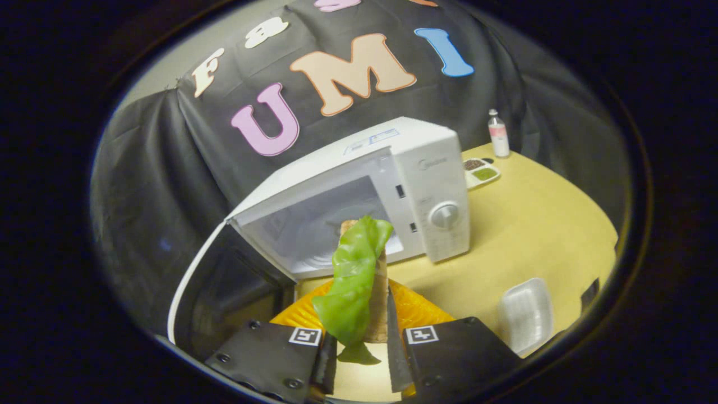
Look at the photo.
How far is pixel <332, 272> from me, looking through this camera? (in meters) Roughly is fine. I'd estimate 0.37 m.
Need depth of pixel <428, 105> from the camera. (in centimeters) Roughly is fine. Close to 51 cm.
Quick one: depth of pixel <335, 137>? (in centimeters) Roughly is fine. 59 cm.
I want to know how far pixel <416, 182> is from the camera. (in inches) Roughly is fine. It's about 8 in away.
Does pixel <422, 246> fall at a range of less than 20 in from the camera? Yep.
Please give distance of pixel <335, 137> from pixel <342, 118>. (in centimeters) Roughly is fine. About 8 cm, straight-line.
